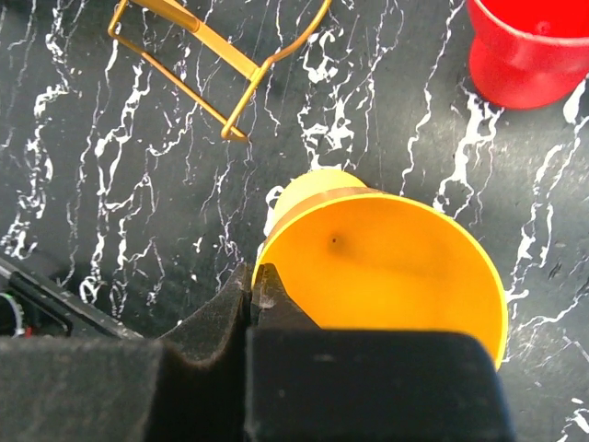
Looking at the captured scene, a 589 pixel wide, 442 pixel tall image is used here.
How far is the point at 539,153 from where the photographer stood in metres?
0.283

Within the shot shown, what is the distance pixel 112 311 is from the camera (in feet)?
1.475

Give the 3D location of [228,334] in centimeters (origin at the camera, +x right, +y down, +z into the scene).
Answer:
(-1.3, 2.3, 8.0)

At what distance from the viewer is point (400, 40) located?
12.08 inches

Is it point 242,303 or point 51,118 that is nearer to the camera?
point 242,303

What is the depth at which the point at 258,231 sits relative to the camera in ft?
1.211

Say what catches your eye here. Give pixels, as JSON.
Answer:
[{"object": "orange wine glass", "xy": [382, 276]}]

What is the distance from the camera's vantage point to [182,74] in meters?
0.379

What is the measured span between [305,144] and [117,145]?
0.699 feet

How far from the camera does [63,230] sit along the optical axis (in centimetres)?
46.4

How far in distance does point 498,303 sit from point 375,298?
66mm

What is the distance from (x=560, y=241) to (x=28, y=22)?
0.576 m

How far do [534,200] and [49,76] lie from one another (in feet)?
1.645

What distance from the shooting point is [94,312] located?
46.1 cm

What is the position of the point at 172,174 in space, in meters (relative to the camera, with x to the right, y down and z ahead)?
(-0.123, -0.047, 0.397)

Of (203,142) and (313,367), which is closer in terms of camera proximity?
(313,367)

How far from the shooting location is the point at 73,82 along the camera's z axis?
0.431 m

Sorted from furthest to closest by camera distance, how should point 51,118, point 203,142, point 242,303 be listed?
point 51,118 → point 203,142 → point 242,303
